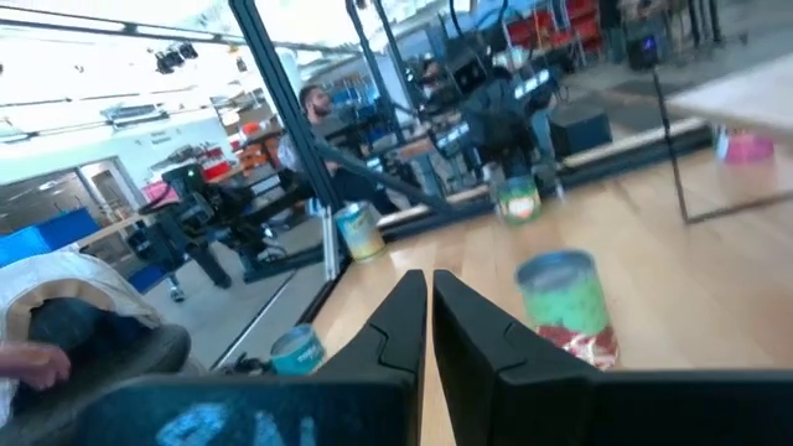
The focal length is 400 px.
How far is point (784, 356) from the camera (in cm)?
26.7
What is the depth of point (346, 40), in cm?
415.6
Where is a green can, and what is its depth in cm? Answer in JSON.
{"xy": [516, 191], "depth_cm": 63.8}
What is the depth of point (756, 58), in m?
2.973
